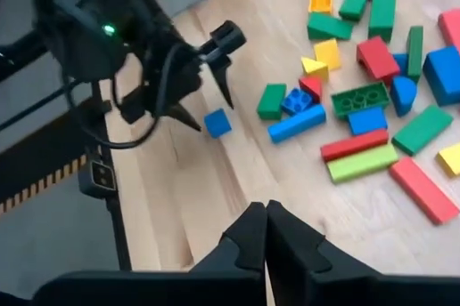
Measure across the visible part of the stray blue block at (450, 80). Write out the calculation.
Real size: about 6.6 cm
Edges: (437, 50), (459, 101)
Apparent size = sqrt((459 - 437)^2 + (101 - 50)^2) = 56 px
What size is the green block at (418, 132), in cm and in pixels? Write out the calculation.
Real size: about 6.5 cm
Edges: (400, 148), (444, 111)
Apparent size = sqrt((444 - 400)^2 + (148 - 111)^2) = 57 px
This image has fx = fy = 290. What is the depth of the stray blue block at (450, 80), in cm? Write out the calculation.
Depth = focal length * real size / apparent size = 290 * 6.6 / 56 = 34.2 cm
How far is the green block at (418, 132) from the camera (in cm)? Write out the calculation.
Depth = focal length * real size / apparent size = 290 * 6.5 / 57 = 33.1 cm
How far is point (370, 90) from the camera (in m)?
0.36
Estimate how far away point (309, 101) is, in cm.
37.8
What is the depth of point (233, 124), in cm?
42.8
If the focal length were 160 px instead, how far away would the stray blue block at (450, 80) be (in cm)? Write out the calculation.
Depth = focal length * real size / apparent size = 160 * 6.6 / 56 = 18.9 cm
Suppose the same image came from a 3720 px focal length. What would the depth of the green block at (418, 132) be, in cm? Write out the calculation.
Depth = focal length * real size / apparent size = 3720 * 6.5 / 57 = 424.2 cm
